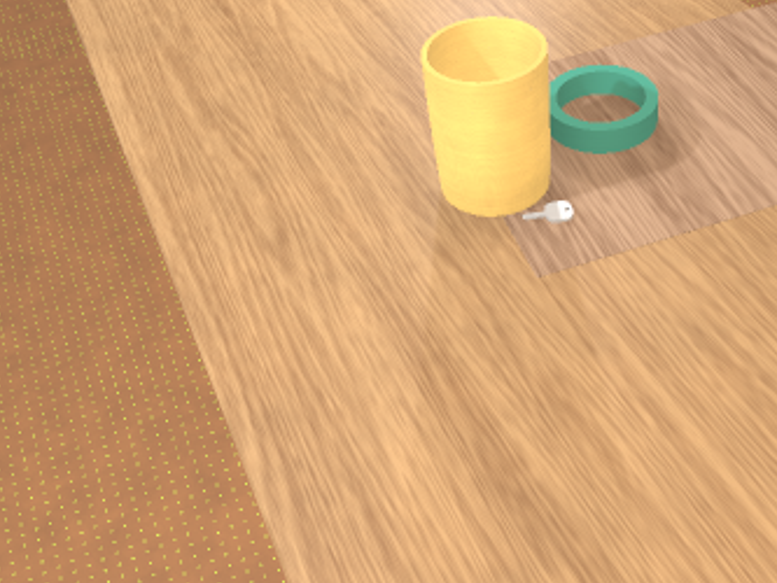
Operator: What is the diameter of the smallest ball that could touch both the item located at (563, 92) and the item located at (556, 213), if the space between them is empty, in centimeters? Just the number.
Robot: 6.8
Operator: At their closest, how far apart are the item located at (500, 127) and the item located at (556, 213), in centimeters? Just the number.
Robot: 0.7
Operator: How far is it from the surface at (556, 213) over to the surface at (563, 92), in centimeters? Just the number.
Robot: 14.7
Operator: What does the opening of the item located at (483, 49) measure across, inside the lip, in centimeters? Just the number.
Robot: 8.5
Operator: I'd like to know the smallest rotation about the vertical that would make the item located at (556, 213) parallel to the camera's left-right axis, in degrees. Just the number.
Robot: 3
